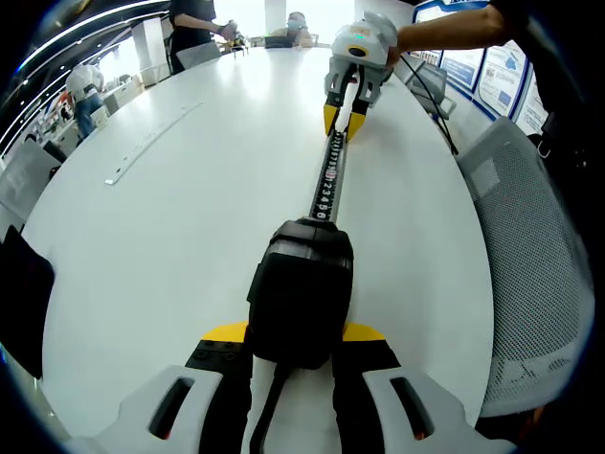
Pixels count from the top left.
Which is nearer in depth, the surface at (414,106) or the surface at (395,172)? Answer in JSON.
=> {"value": "surface at (395,172)"}
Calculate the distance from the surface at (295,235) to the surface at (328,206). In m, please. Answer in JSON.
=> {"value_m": 0.124}
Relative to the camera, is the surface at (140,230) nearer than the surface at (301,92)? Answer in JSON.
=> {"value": true}
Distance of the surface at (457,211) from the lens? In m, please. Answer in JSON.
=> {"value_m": 0.226}
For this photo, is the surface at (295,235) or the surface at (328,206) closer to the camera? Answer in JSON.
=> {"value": "surface at (295,235)"}
